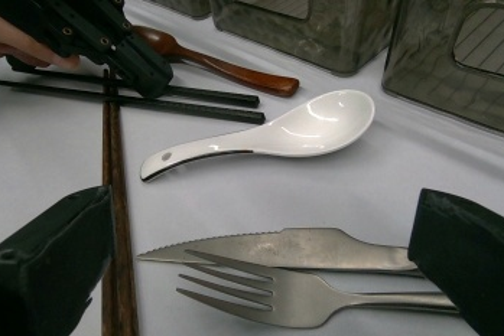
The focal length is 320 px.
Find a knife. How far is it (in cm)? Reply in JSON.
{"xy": [292, 248], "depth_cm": 14.1}
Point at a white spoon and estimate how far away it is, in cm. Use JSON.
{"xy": [325, 123], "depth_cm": 17.5}
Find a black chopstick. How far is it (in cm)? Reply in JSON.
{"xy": [249, 117], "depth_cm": 20.0}
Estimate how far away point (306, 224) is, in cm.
15.0
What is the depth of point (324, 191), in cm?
16.0
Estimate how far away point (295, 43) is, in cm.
23.0
